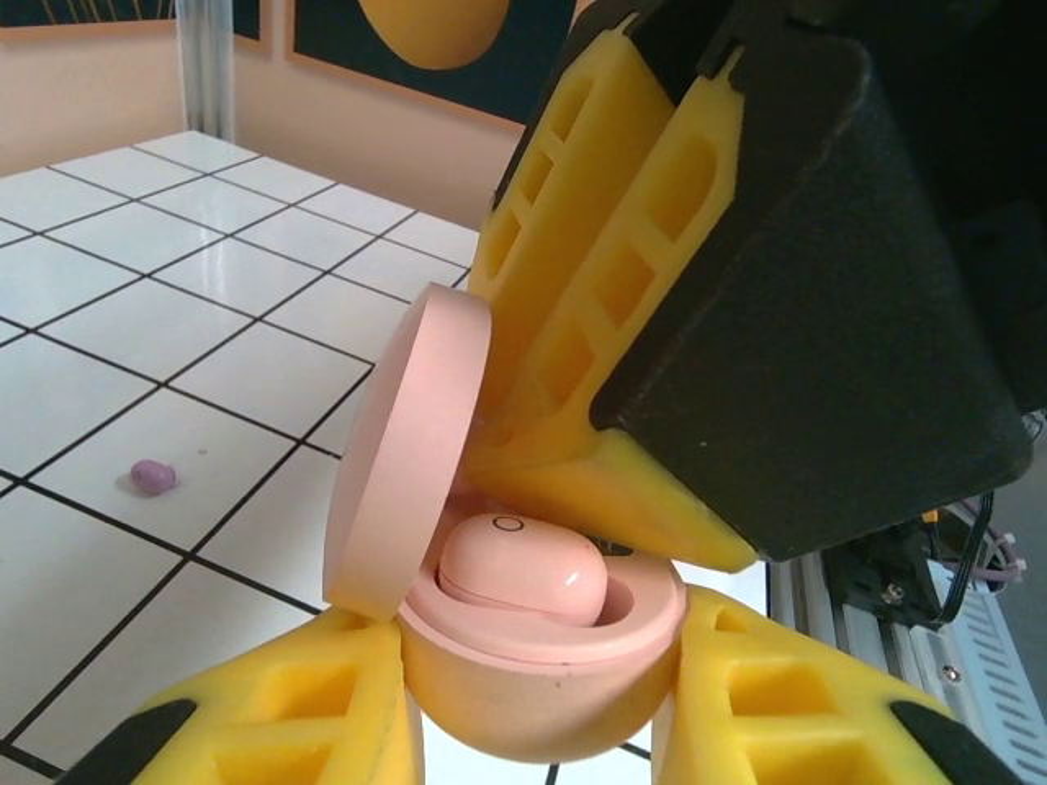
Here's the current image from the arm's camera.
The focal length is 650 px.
Should a person facing the camera turn left to look at the purple bud seen at (x=154, y=478)?
=> No.
For someone standing behind the camera and facing the same way, is the purple bud seen at (x=154, y=478) to their right or left of the seated pink earbud seen at (x=511, y=563)?
=> Left.
